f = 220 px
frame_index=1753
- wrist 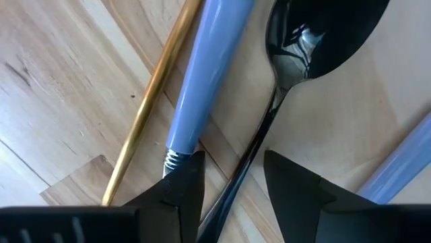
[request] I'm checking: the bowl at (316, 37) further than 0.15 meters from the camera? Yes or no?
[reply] No
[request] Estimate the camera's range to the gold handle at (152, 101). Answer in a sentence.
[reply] That's 0.10 meters.
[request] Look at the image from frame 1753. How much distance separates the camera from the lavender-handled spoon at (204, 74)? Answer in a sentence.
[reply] The camera is 0.10 meters from the lavender-handled spoon at (204, 74).
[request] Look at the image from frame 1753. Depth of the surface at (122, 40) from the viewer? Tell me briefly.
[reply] Roughly 0.10 meters.
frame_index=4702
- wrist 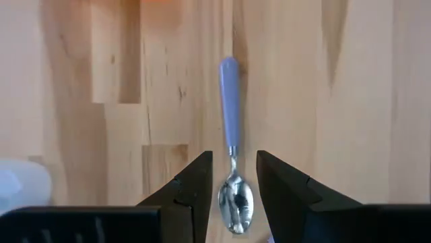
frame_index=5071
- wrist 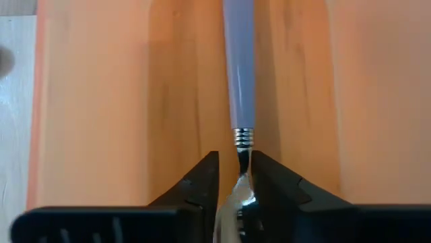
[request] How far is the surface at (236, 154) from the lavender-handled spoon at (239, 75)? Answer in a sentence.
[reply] It's about 0.04 meters.
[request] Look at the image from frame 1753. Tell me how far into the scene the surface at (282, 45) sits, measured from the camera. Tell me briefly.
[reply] Maybe 0.09 meters.
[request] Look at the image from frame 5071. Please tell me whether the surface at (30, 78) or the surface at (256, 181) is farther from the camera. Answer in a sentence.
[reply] The more distant is the surface at (30, 78).
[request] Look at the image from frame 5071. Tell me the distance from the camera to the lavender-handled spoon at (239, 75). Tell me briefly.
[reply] Estimated at 0.11 meters.
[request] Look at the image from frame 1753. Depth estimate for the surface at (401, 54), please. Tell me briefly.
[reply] 0.10 meters from the camera.
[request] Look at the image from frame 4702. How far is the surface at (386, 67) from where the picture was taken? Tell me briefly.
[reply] 0.24 meters or so.
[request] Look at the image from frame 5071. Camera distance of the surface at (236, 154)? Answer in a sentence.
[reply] It's about 0.11 meters away.
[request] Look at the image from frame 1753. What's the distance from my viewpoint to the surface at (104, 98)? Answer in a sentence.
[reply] I'd estimate 0.10 meters.
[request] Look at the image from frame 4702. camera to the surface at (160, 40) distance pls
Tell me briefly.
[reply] Approximately 0.21 meters.
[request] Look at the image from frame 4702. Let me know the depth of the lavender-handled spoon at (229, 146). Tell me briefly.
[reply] 0.22 meters.
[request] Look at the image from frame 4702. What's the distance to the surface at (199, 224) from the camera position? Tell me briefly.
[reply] Roughly 0.07 meters.
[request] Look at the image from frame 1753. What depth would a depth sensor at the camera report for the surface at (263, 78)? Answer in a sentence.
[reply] The camera is 0.10 meters from the surface at (263, 78).
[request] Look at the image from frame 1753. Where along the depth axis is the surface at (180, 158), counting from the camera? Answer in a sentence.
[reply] The camera is 0.10 meters from the surface at (180, 158).
